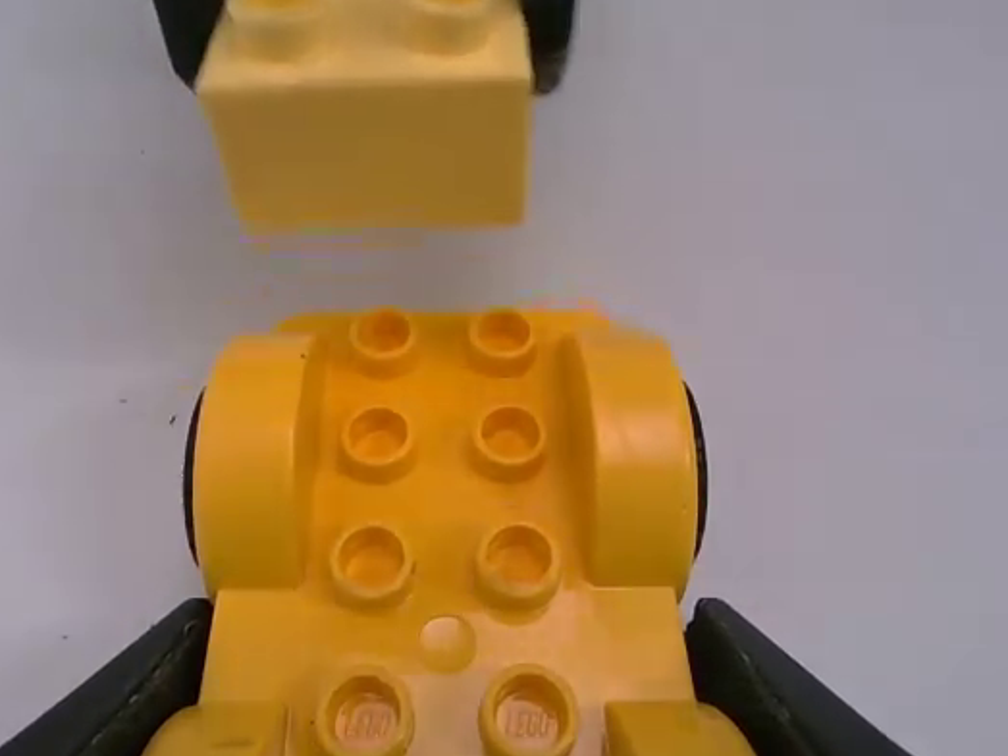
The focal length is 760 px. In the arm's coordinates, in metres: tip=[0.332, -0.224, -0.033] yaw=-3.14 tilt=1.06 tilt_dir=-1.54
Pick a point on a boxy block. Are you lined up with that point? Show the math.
Boxy block: pixel (371, 151)
Going straight down, the gripper lands at: (444, 647)
Gap right in the image ≈ -0.005 m
Gap up in the image ≈ 0.036 m
Image right, in the arm's axes = (cos(yaw), sin(yaw)) = (cos(-3.14), sin(-3.14)) = (-1.000, -0.002)
Image up, in the arm's axes = (-sin(yaw), cos(yaw)) = (0.002, -1.000)
Move = gap right · image right + gap up · image up = -0.005 · (-1.000, -0.002) + 0.036 · (0.002, -1.000) = (0.005, -0.036) m
New position = tip + move = (0.332, -0.224) + (0.005, -0.036) = (0.337, -0.260) m
Distance to move = √(0.005² + (-0.036)²) = 0.036 m
Lined up (within 0.02 m)? 0.036 ≥ 0.02, so no
